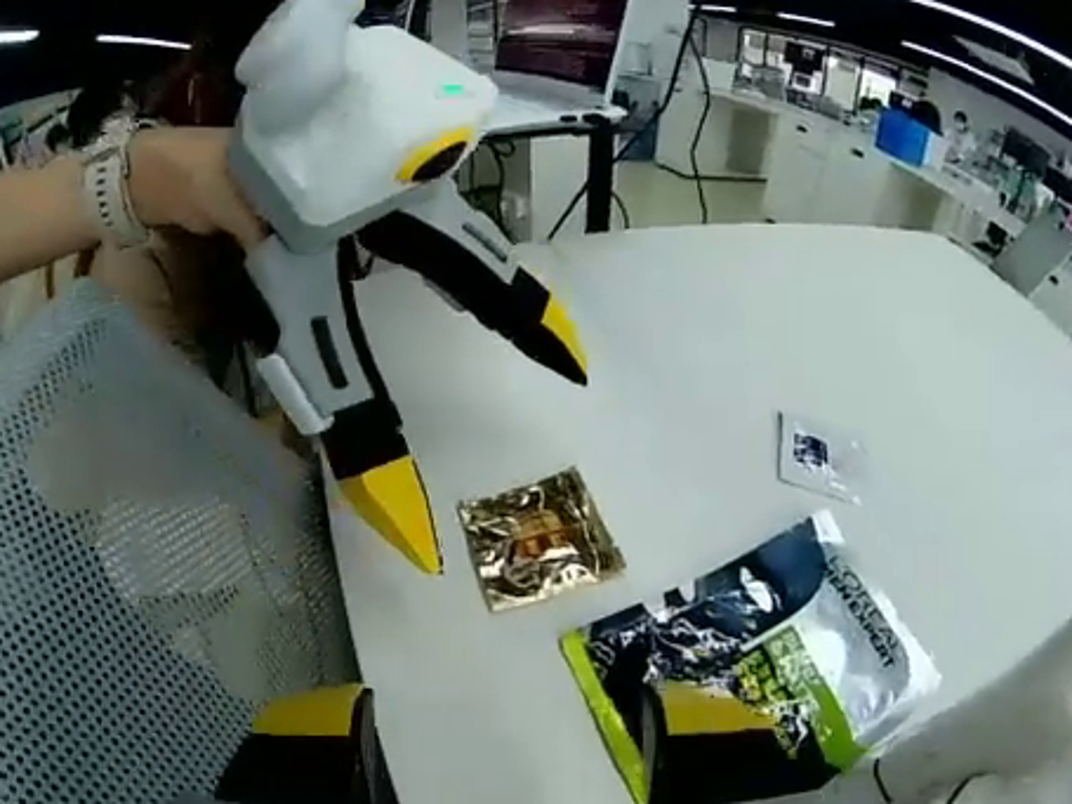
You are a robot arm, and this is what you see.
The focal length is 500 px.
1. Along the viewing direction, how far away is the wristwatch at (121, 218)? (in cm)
14.2 cm
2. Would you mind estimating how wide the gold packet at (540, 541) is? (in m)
0.063 m
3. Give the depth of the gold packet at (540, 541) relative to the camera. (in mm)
230 mm
